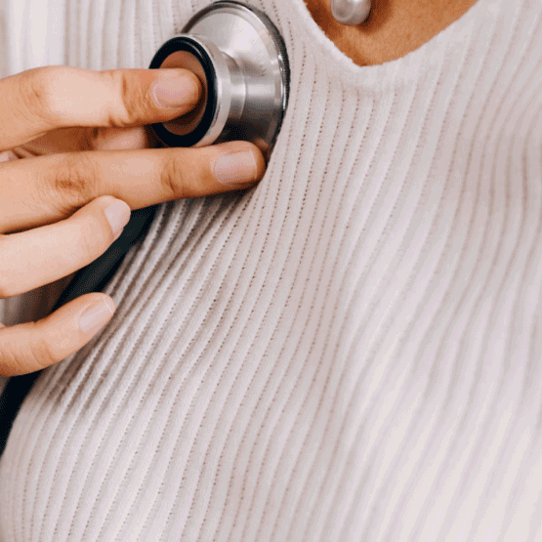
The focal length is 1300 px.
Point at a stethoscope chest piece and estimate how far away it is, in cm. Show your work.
Position in the image: (229, 77)
Endpoints: (225, 141), (233, 1)
Apparent span = sqrt((233 - 225)**2 + (141 - 1)**2) = 140 px
Physical span ~ 4.3 cm
Distance = focal length * physical span / apparent span = 1300 * 4.3 / 140 = 39.9 cm
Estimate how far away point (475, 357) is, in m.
0.35
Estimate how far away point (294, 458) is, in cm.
36.9
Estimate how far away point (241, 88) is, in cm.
39.6
